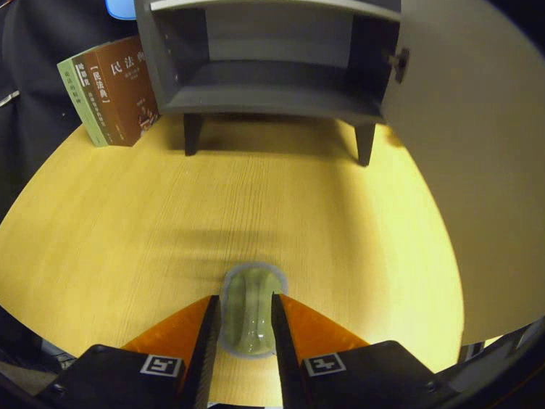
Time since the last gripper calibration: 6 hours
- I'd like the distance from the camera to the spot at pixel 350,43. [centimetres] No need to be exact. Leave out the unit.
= 38
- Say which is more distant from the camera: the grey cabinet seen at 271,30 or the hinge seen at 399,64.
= grey cabinet
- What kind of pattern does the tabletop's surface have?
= Fine wood grain
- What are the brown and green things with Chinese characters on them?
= They are books.
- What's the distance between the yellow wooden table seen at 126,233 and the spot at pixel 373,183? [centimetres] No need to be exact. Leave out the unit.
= 39
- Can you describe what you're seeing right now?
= I see a small grey cabinet with its door open on a yellow wooden table, with books beside it and a greenish object in a clear wrapper or container between my gripper's fingers.
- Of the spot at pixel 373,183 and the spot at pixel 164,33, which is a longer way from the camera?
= spot at pixel 373,183
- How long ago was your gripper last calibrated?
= My gripper was last calibrated 6 hours ago.
